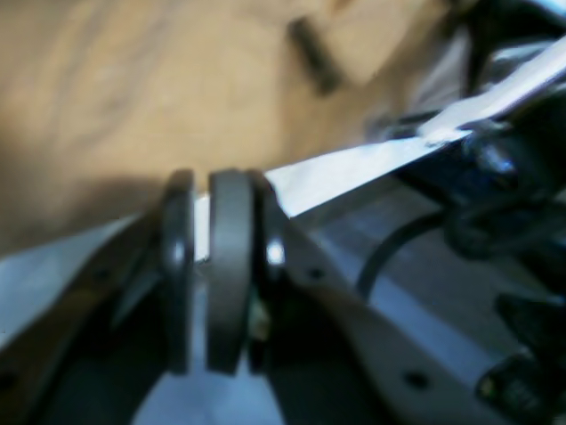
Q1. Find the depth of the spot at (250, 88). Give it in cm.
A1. 19.1 centimeters

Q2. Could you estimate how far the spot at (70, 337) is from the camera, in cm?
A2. 6.7 centimeters

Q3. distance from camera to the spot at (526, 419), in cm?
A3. 21.5 centimeters

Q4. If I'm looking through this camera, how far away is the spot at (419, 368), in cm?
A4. 6.8 centimeters

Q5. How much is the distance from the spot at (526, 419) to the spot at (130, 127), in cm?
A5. 19.9 centimeters

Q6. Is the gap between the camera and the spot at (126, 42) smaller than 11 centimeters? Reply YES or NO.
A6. NO

